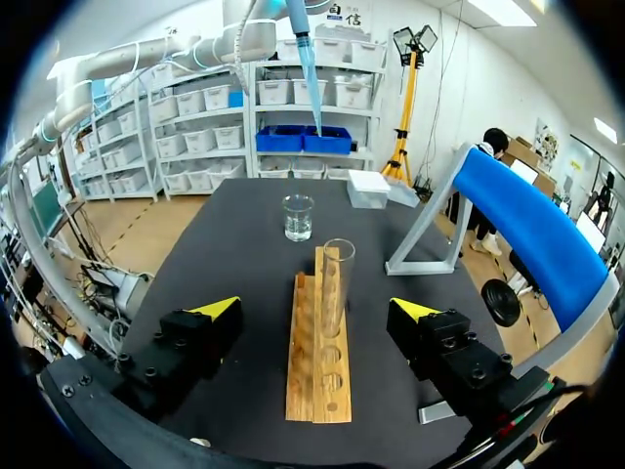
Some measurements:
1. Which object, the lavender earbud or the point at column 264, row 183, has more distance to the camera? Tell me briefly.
This photo doesn't show any lavender earbud.
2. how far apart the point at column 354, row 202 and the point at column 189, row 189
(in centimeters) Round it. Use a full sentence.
The point at column 354, row 202 and the point at column 189, row 189 sit about 208cm from each other.
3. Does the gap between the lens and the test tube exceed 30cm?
no
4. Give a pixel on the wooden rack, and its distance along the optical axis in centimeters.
column 317, row 357, 18cm
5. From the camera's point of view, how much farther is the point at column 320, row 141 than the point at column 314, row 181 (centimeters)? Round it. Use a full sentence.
Behind the point at column 314, row 181, at a greater camera distance, sits the point at column 320, row 141, by 93cm.
